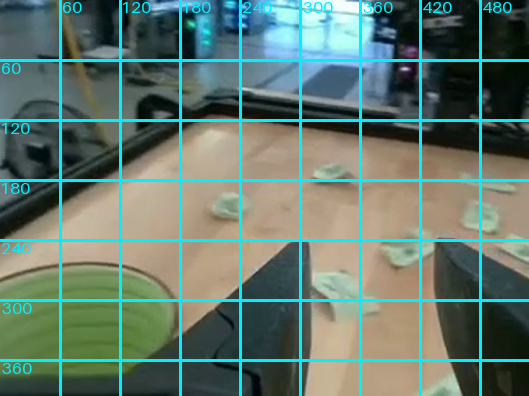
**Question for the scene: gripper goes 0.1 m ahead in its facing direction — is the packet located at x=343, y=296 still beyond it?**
Yes

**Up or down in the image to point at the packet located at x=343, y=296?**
Down

